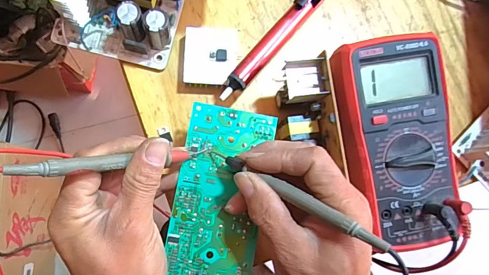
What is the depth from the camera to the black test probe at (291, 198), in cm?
25.7
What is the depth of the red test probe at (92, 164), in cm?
25.3
